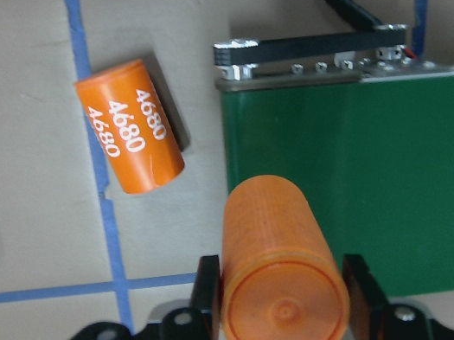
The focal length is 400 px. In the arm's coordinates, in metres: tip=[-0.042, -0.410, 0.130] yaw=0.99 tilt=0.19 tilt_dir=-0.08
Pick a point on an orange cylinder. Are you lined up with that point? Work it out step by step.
Orange cylinder: pixel (285, 292)
Going straight down, the gripper lands at: (279, 277)
Gap right in the image ≈ -0.002 m
Gap up in the image ≈ 0.012 m, ignoring height (the point only appears below the landing spot because of the viewpoint)
Image right, in the arm's axes = (cos(yaw), sin(yaw)) = (cos(0.99), sin(0.99)) = (0.549, 0.836)
Image up, in the arm's axes = (-sin(yaw), cos(yaw)) = (-0.836, 0.549)
Move = gap right * image right + gap up * image up = -0.002 * (0.549, 0.836) + 0.012 * (-0.836, 0.549) = (-0.011, 0.005) m
Target = tip + move = (-0.042, -0.410) + (-0.011, 0.005) = (-0.053, -0.405) m
Distance to move = sqrt((-0.011)^2 + 0.005^2) = 0.012 m
Lined up (within 0.02 m)? 0.012 < 0.02, so yes
